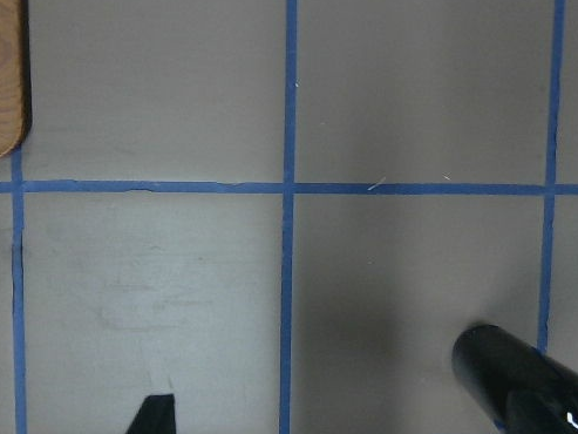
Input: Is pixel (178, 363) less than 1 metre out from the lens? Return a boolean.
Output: True
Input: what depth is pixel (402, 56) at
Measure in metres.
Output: 0.490 metres
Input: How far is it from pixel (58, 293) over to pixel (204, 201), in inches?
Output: 6.2 inches
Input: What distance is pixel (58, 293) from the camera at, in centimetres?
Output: 49.7 centimetres
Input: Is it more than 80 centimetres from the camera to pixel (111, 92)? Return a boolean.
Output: False
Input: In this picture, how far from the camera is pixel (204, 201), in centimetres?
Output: 49.5 centimetres
